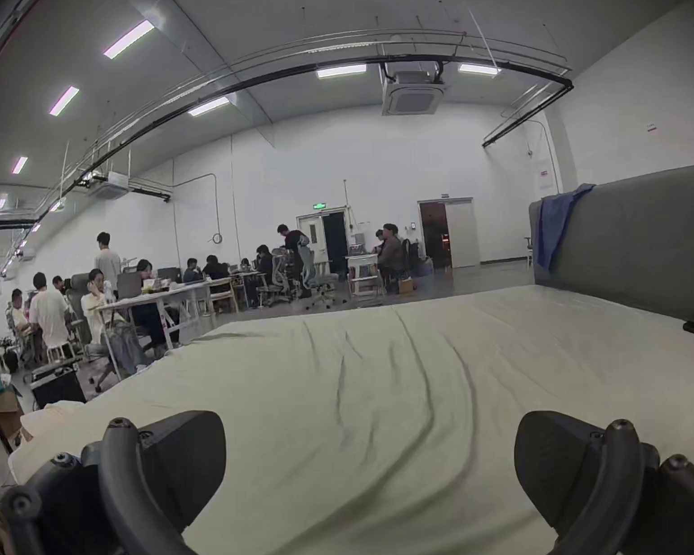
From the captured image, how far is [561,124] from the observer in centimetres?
494.2

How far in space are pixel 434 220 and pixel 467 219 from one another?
103.5 centimetres

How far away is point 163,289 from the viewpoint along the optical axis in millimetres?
1529

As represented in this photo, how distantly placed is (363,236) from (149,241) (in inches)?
304.62

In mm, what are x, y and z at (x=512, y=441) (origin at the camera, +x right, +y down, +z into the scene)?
(249, 252, 283)

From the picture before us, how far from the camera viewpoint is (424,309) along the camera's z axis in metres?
1.166

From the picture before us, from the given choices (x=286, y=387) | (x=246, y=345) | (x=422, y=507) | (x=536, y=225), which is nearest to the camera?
(x=422, y=507)

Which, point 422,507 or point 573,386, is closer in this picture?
point 422,507

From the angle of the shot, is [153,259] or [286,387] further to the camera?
[153,259]

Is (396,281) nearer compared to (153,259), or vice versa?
(396,281)

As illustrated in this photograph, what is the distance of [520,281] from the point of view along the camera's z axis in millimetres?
3971

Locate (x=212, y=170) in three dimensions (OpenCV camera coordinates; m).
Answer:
(-4.429, -3.485, 7.221)

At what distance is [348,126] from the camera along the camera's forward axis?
6819 millimetres

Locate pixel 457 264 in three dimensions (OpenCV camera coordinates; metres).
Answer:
(3.239, -0.416, 7.061)

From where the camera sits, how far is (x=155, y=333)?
2.112 metres

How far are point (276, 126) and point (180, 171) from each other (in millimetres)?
3738

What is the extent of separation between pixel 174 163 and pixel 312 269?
298.00 inches

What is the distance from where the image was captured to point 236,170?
717.4cm

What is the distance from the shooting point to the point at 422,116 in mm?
6592

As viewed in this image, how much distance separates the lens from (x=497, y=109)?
6263mm

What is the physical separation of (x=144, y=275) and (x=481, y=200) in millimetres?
7996

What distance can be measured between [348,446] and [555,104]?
9.608m

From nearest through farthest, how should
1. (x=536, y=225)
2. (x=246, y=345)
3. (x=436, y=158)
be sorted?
(x=246, y=345) < (x=536, y=225) < (x=436, y=158)
